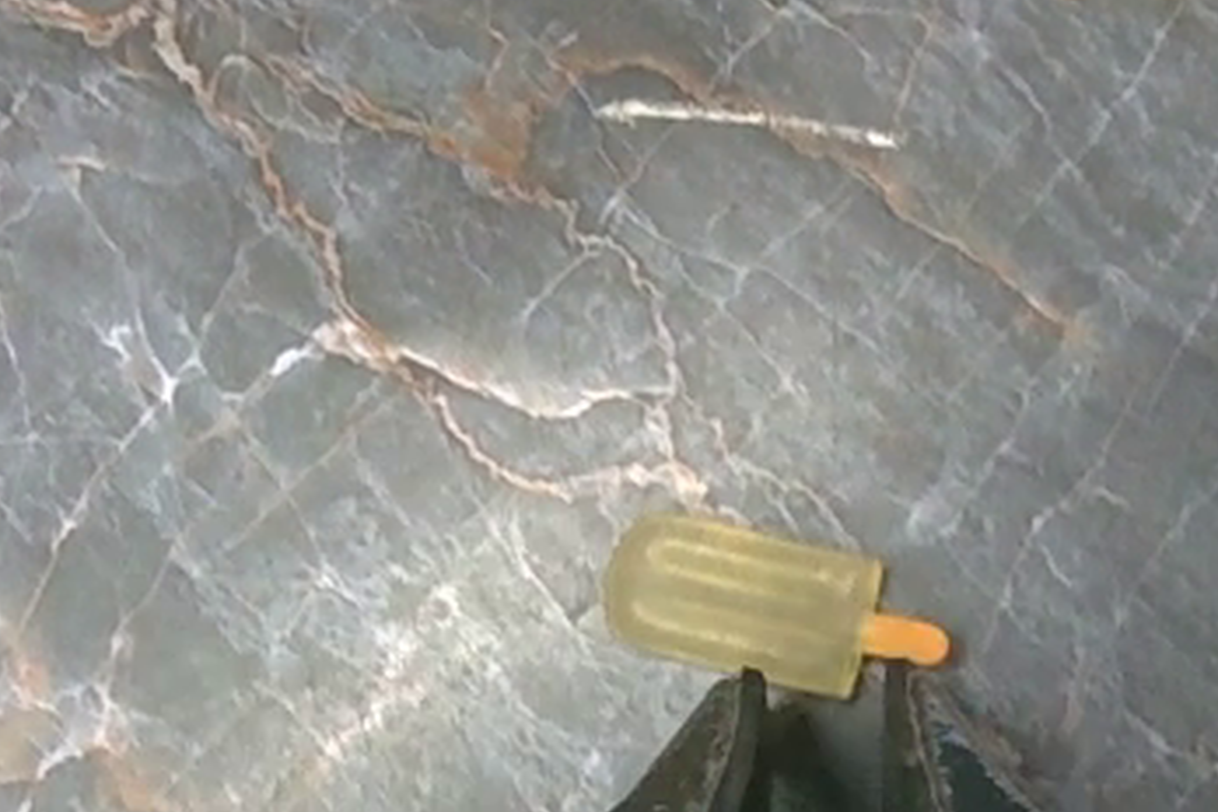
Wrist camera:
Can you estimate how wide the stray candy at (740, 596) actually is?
0.014 metres
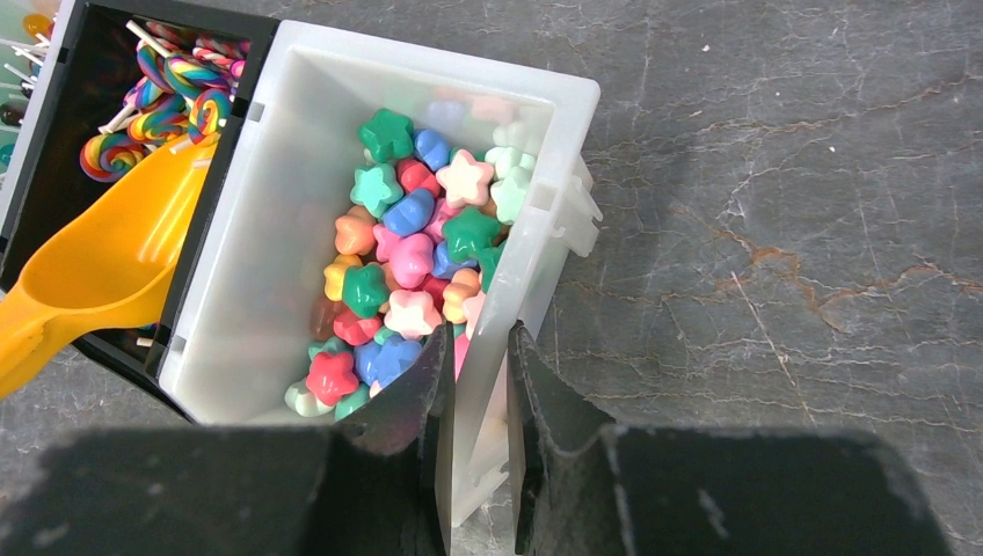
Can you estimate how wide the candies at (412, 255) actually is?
0.019 metres
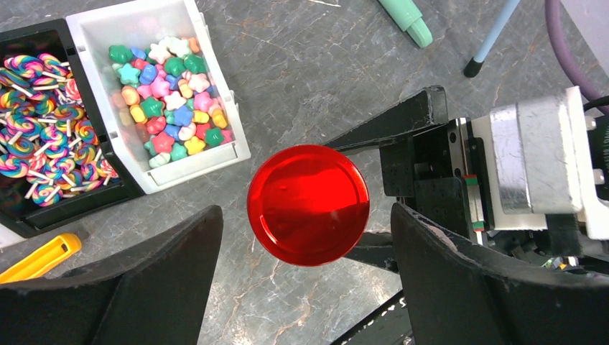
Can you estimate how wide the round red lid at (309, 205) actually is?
0.062 metres
